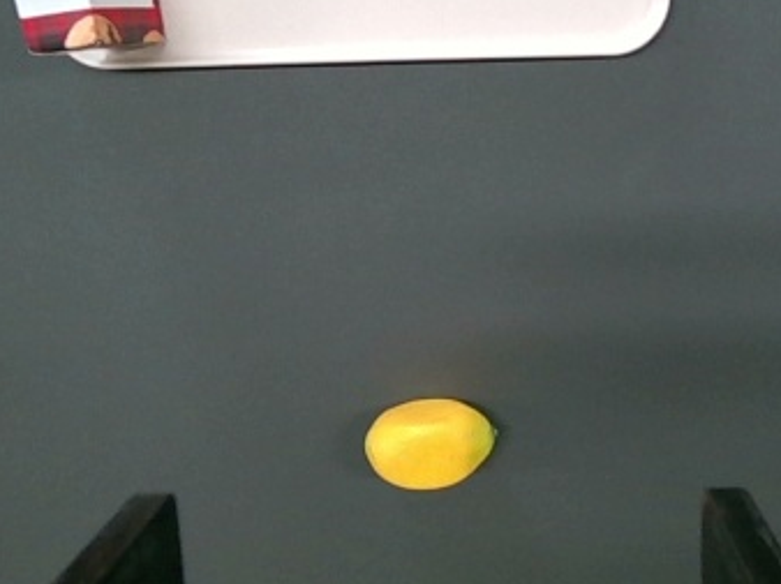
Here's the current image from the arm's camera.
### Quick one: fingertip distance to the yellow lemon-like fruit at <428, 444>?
about 42.5 centimetres

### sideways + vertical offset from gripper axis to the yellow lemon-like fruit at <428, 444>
3.2 centimetres to the left; 16.6 centimetres down

